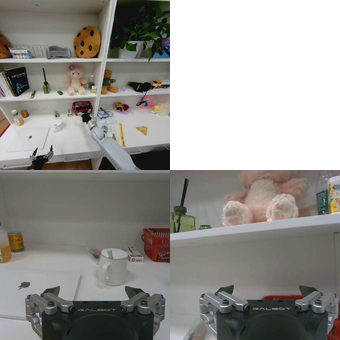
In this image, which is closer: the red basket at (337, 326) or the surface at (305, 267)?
red basket at (337, 326)
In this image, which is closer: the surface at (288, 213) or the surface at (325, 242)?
surface at (288, 213)
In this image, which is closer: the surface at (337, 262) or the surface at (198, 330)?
surface at (337, 262)
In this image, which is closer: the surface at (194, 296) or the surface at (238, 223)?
surface at (238, 223)
